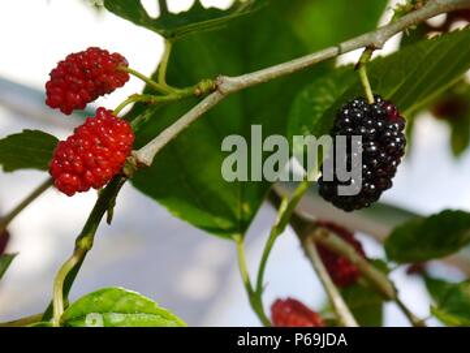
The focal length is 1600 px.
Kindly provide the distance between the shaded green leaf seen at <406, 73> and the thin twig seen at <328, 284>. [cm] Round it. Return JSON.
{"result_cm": 7}

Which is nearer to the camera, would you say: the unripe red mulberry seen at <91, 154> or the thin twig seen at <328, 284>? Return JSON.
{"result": "unripe red mulberry"}

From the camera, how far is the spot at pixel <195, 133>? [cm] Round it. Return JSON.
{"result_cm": 37}

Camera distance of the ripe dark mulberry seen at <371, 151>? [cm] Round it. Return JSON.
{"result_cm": 30}

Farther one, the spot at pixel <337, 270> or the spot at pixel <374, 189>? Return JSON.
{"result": "spot at pixel <337, 270>"}

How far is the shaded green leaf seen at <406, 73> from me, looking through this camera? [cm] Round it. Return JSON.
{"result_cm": 33}

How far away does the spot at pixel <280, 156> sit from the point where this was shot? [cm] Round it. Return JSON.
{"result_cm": 37}

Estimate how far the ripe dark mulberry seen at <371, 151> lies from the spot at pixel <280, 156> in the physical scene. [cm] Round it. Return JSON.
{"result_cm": 7}

